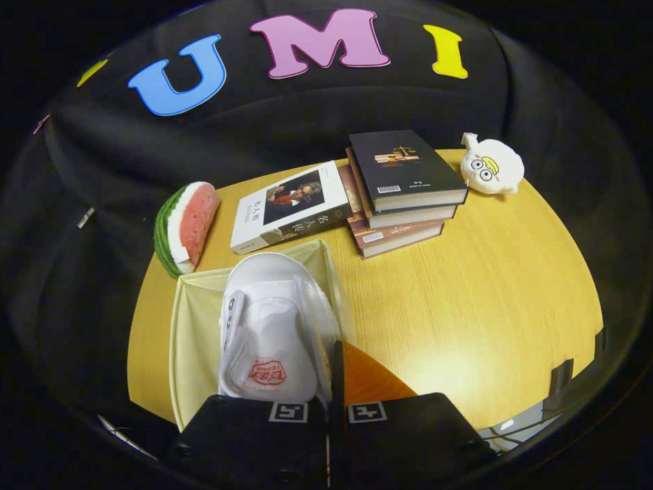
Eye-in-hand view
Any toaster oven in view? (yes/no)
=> No.
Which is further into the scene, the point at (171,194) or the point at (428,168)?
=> The point at (171,194).
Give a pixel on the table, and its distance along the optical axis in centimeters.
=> (466,308), 30.0cm
